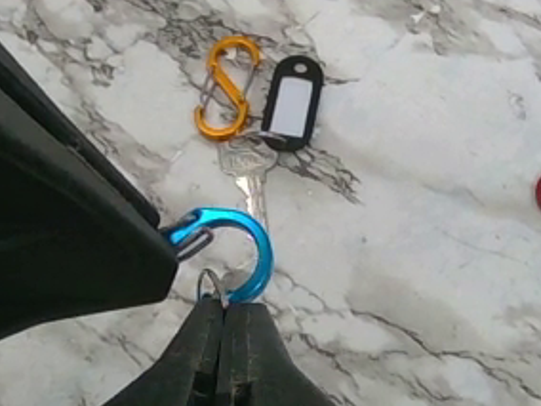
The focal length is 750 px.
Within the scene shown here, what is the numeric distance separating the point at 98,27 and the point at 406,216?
0.17 meters

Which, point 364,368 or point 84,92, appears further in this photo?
point 84,92

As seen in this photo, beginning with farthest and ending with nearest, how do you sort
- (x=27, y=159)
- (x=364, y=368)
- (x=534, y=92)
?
(x=534, y=92) > (x=364, y=368) > (x=27, y=159)

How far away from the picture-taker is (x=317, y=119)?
0.32 meters

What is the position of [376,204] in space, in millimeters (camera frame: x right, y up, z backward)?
(43, -1, -308)

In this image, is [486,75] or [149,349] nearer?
[149,349]

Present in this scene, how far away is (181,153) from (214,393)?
0.761 feet

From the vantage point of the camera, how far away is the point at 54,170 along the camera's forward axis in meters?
0.12

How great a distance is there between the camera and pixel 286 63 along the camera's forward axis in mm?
334

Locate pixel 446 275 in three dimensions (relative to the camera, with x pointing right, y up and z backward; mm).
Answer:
(69, -28, -294)

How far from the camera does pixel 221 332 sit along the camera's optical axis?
0.398ft

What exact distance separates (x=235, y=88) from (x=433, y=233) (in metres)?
0.10

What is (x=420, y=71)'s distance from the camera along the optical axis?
33.2 centimetres

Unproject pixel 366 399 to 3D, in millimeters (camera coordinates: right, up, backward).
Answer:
(36, -73, -276)

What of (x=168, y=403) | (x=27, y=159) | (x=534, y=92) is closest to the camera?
(x=168, y=403)

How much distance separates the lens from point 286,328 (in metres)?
0.29

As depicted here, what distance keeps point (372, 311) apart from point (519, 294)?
0.06 meters

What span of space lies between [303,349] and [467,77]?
0.460 feet

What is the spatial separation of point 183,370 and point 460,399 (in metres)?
0.20

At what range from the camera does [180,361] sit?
10.6cm

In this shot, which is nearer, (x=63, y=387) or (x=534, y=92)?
(x=63, y=387)

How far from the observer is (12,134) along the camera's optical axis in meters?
0.11

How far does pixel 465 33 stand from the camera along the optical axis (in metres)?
0.34
